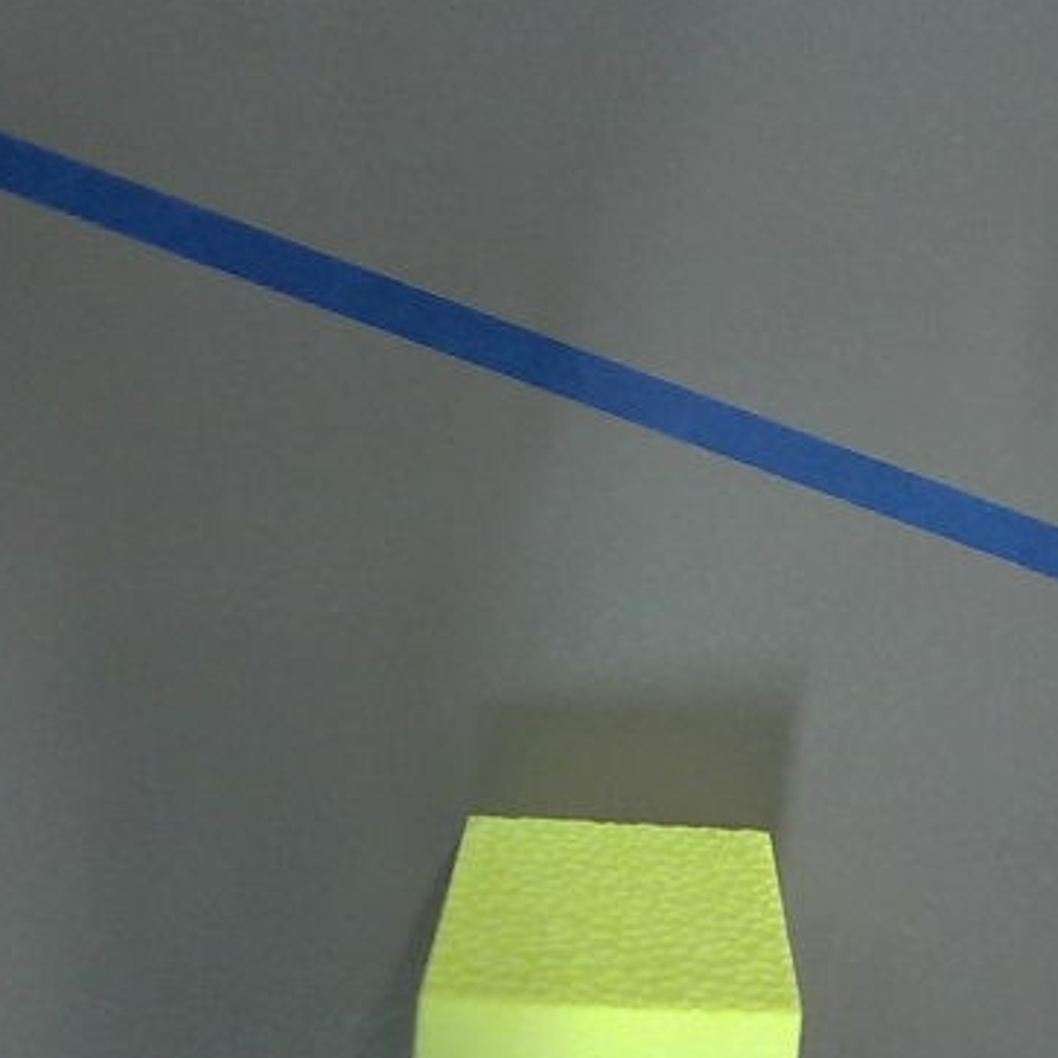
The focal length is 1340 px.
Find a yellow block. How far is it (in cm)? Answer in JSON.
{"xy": [610, 957], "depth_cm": 22.6}
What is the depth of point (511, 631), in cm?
26.4
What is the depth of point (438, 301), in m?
0.253
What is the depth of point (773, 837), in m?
0.275
